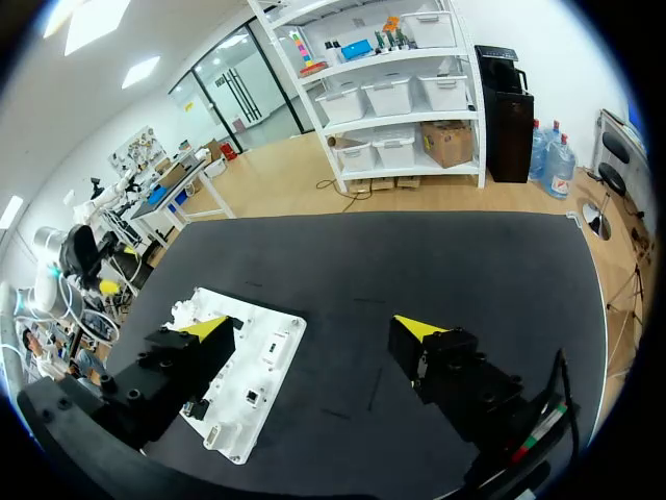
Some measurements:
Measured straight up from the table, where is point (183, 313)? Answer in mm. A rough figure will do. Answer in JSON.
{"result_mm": 35}

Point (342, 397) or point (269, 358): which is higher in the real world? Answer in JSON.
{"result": "point (269, 358)"}

